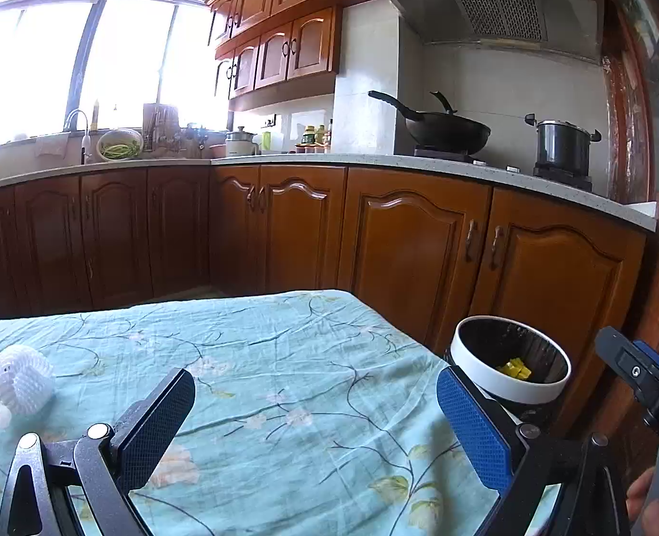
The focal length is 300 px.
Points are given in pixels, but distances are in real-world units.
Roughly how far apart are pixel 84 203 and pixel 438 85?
1707mm

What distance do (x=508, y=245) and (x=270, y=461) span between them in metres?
0.691

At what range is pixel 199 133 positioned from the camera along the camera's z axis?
1636mm

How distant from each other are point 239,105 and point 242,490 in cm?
233.9

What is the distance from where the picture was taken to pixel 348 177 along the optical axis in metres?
0.899

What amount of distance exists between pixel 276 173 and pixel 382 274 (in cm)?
57.8

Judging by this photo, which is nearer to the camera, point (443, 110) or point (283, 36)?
point (443, 110)

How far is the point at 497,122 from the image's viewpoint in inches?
39.57

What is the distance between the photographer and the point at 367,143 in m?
1.164

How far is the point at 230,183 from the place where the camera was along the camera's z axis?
4.321 feet

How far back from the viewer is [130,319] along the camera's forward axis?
1.229 ft

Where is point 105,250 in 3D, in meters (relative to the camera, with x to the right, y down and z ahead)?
(-1.051, -0.098, 1.101)

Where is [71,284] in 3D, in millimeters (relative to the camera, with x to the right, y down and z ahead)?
(-1198, 58, 982)

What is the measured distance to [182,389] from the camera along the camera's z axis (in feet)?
0.294

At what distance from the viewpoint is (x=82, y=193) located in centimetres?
94.7

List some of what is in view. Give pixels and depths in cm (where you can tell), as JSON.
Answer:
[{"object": "white foam fruit net", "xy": [22, 385]}, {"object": "black wok", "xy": [447, 130], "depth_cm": 82.9}, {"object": "pot", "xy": [562, 147]}, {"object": "white-rimmed trash bin", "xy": [509, 391], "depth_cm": 27.9}]

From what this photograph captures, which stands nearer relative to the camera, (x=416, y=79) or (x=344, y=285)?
(x=344, y=285)

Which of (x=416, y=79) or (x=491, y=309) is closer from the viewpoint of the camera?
(x=491, y=309)
